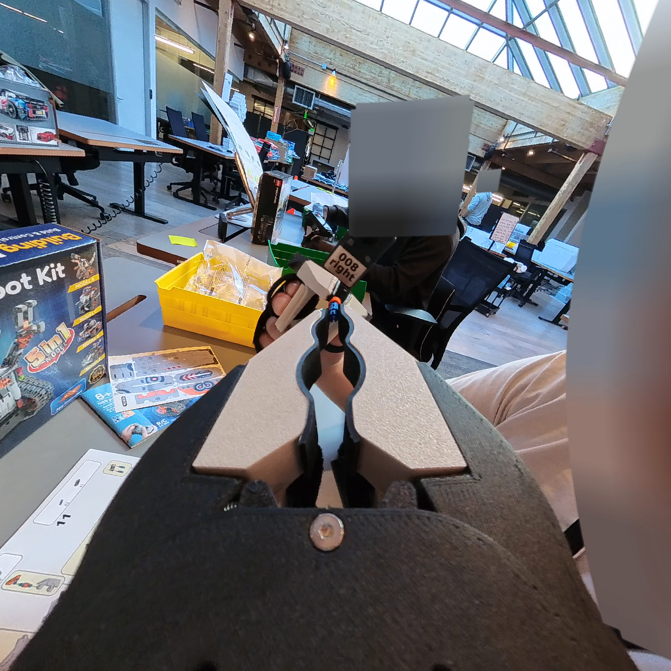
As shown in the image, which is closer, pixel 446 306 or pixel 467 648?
pixel 467 648

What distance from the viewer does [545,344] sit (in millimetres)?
3711

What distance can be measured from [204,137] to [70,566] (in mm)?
6228

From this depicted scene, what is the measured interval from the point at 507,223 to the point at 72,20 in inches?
250.01

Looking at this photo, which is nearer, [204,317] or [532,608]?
[532,608]

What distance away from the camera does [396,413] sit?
78mm

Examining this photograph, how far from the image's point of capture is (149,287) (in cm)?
69.2

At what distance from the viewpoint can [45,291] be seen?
0.975 ft

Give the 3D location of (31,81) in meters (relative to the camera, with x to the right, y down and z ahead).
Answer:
(-1.808, -1.510, 1.676)

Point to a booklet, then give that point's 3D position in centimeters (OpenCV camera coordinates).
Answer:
[134, 417], at (-28.7, 11.8, 40.2)

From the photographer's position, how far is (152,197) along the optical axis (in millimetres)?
3696

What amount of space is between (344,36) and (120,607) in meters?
6.898

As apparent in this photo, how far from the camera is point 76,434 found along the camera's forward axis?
364 millimetres

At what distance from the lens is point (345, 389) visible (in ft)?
1.278

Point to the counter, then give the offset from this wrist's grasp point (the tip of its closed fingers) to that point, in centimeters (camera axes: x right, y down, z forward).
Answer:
(138,326), offset (-39.6, -0.3, 41.4)

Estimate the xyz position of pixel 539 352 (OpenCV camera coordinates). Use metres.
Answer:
(2.433, 0.202, 3.358)

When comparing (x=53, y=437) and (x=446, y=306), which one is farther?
(x=446, y=306)

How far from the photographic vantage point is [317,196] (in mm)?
1672

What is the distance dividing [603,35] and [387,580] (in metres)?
7.906
